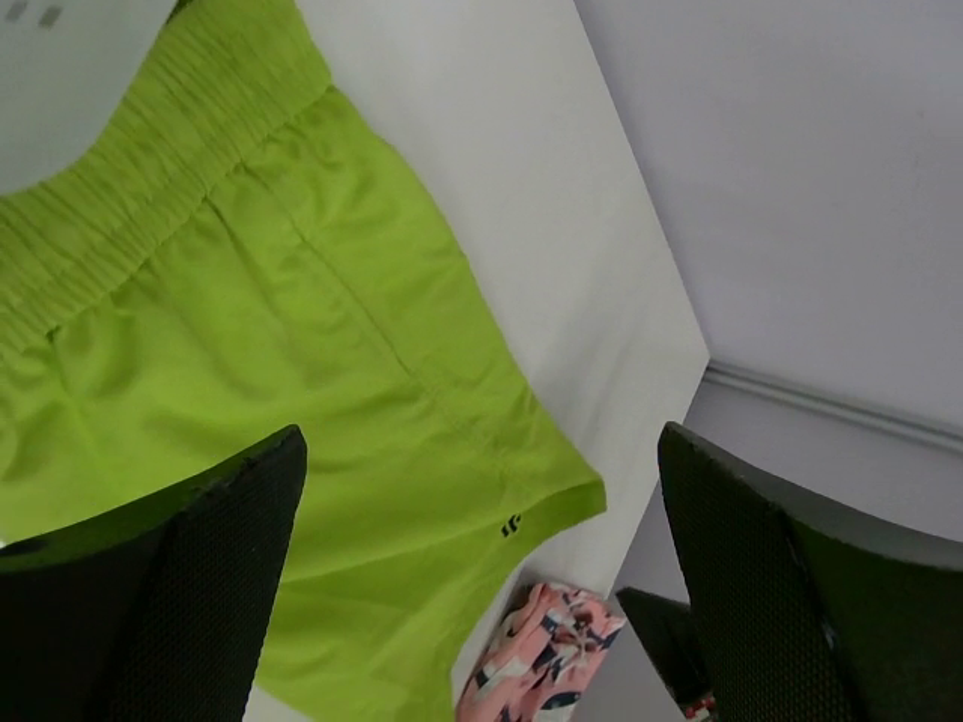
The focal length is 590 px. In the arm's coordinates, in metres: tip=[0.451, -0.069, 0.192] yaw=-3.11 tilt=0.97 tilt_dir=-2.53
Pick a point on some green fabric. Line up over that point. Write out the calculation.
Green fabric: at (243, 271)
Spot straight below the gripper: (190, 307)
Gap right in the picture: about 0.023 m
Gap up in the picture: about 0.011 m
Picture right, in the arm's axes = (cos(yaw), sin(yaw)) = (cos(-3.11), sin(-3.11)) = (-1.000, -0.032)
Picture up, in the arm's axes = (-sin(yaw), cos(yaw)) = (0.032, -1.000)
Move = gap right * picture right + gap up * picture up = 0.023 * (-1.000, -0.032) + 0.011 * (0.032, -1.000) = (-0.023, -0.012) m
New position = tip + move = (0.451, -0.069) + (-0.023, -0.012) = (0.428, -0.081) m
Length of the move = sqrt((-0.023)^2 + (-0.012)^2) = 0.026 m
Already lined up (within 0.02 m)? 0.026 >= 0.02, so no
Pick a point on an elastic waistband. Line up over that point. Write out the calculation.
Elastic waistband: at (232, 68)
Spot straight below the gripper: (190, 307)
Gap right in the picture: about 0.035 m
Gap up in the picture: about 0.090 m
Picture right, in the arm's axes = (cos(yaw), sin(yaw)) = (cos(-3.11), sin(-3.11)) = (-1.000, -0.032)
Picture up, in the arm's axes = (-sin(yaw), cos(yaw)) = (0.032, -1.000)
Move = gap right * picture right + gap up * picture up = 0.035 * (-1.000, -0.032) + 0.090 * (0.032, -1.000) = (-0.032, -0.091) m
New position = tip + move = (0.451, -0.069) + (-0.032, -0.091) = (0.419, -0.160) m
Length of the move = sqrt((-0.032)^2 + (-0.091)^2) = 0.096 m
Already lined up (within 0.02 m)? 0.096 >= 0.02, so no
